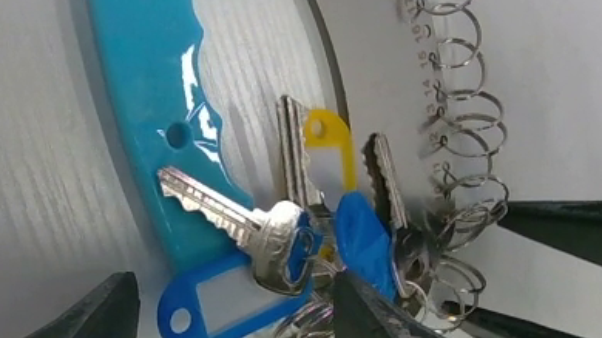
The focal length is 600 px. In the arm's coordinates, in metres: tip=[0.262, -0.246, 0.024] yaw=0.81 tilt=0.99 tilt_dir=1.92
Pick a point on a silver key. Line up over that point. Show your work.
Silver key: at (267, 235)
Spot straight below the gripper: (212, 280)
Gap right in the image ≈ 0.014 m
Gap up in the image ≈ 0.012 m
Image right, in the arm's axes = (cos(yaw), sin(yaw)) = (cos(0.81), sin(0.81)) = (0.689, 0.724)
Image up, in the arm's axes = (-sin(yaw), cos(yaw)) = (-0.724, 0.689)
Move = gap right · image right + gap up · image up = 0.014 · (0.689, 0.724) + 0.012 · (-0.724, 0.689) = (0.001, 0.018) m
Goal = tip + move = (0.262, -0.246) + (0.001, 0.018) = (0.263, -0.228) m
Distance to move = √(0.001² + 0.018²) = 0.018 m
Lined up before moving (within 0.02 m)? 0.018 < 0.02, so yes
